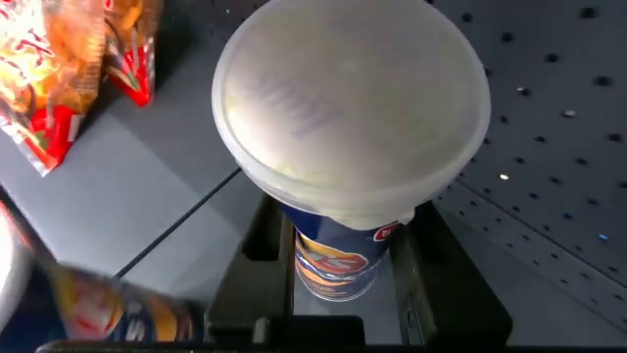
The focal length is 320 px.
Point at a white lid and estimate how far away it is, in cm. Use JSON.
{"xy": [351, 93], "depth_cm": 7.1}
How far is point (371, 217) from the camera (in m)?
0.071
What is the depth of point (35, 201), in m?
0.341
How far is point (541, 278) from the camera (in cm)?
28.7
